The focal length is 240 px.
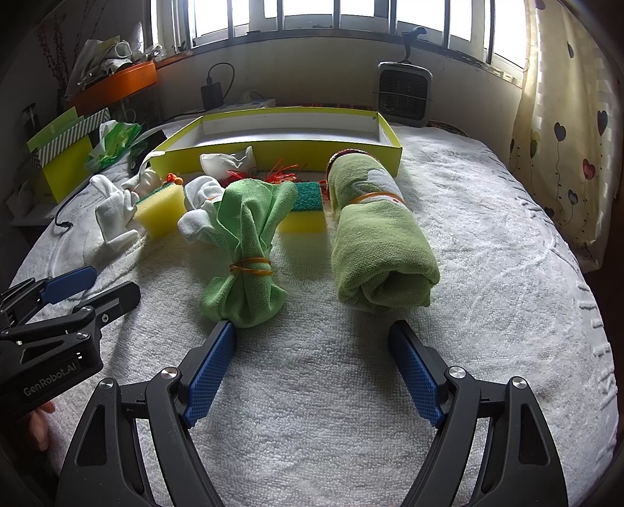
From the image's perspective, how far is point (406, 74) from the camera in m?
0.320

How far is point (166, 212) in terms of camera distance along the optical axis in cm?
15.9

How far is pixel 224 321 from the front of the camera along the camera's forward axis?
0.358 feet

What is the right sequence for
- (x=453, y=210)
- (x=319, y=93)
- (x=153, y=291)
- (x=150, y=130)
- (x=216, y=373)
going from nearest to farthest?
(x=216, y=373) → (x=153, y=291) → (x=453, y=210) → (x=150, y=130) → (x=319, y=93)

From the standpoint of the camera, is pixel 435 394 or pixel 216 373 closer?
pixel 435 394

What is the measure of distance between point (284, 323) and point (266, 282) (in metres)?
0.023

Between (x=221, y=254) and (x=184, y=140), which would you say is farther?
(x=184, y=140)

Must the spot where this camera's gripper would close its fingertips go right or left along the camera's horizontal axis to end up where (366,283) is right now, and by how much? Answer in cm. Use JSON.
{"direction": "right", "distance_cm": 2.4}

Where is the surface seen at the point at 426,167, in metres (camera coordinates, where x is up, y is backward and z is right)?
(0.113, -0.247, 0.139)

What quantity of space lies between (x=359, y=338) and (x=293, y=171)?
6.85 inches

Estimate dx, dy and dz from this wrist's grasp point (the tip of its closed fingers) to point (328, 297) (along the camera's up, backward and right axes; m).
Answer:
(0.017, -0.002, 0.009)

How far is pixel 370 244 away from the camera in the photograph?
0.339ft

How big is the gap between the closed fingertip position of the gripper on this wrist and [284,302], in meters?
0.021

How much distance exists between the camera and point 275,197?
142 mm

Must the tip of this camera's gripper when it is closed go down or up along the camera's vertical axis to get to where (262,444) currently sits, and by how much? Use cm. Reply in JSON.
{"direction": "down", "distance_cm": 4.3}

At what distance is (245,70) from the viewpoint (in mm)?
465

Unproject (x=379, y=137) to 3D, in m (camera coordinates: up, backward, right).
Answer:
(0.169, -0.285, 0.094)

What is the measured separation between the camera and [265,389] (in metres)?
0.099

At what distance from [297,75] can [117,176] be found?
475 millimetres

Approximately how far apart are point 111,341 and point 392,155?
26.8 cm

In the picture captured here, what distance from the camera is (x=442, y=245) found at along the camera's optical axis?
0.519ft

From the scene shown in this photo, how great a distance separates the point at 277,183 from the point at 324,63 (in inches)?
19.95

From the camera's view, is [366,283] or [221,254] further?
[221,254]

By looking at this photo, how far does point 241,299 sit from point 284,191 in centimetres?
6.9

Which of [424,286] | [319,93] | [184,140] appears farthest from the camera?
[319,93]

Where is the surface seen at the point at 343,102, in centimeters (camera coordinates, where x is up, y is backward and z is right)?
(40.9, -51.4, 8.6)

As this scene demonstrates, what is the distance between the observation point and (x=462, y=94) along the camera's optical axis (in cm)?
41.3
